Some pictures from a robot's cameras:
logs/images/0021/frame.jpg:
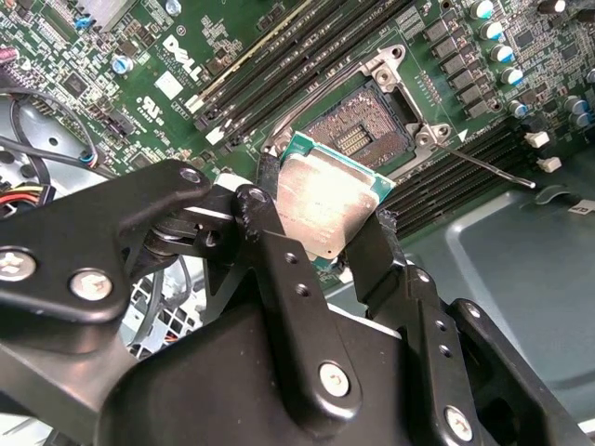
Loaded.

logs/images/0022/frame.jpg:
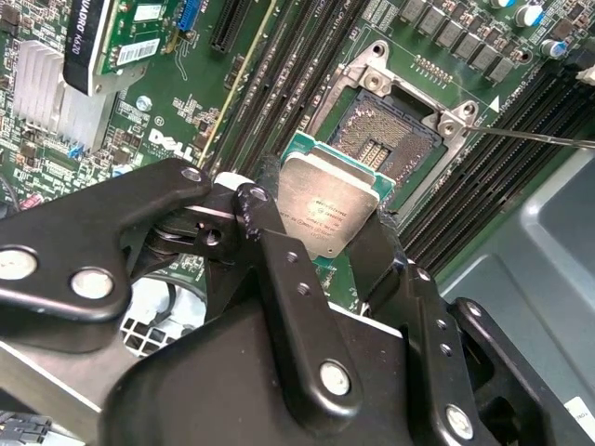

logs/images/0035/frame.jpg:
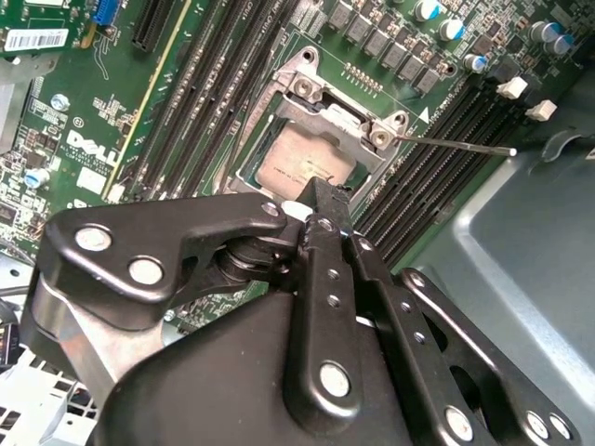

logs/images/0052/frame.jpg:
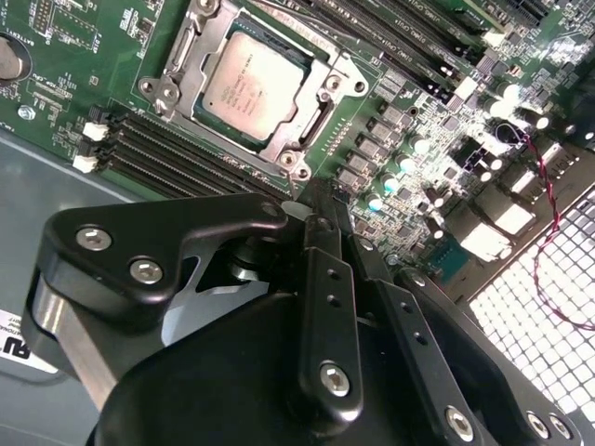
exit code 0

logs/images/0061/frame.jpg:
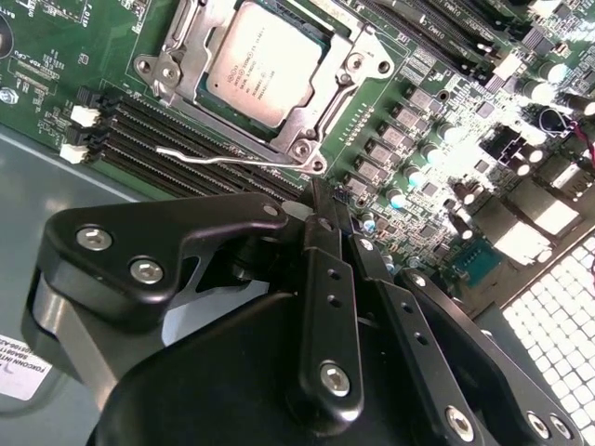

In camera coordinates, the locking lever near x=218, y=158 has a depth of 7.4 inches.
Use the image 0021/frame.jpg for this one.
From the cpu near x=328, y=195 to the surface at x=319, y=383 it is 3.7 inches.
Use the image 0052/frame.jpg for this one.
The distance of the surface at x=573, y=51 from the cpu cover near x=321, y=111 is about 5.0 inches.
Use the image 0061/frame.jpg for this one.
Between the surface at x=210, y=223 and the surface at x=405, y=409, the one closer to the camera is the surface at x=405, y=409.
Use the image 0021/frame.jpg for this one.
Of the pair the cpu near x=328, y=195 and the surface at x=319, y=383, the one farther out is the cpu near x=328, y=195.
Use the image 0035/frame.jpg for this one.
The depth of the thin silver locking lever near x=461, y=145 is 5.6 inches.
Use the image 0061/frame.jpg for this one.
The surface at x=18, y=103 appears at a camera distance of 7.0 inches.
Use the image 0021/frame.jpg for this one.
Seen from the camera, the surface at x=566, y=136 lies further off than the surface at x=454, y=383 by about 5.7 inches.
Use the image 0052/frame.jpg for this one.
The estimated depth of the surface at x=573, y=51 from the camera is 7.0 inches.
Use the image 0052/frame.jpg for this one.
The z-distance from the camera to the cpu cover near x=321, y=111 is 7.7 inches.
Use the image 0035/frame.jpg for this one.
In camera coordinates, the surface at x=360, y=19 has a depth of 6.3 inches.
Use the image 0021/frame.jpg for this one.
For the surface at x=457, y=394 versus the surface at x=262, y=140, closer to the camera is the surface at x=457, y=394.
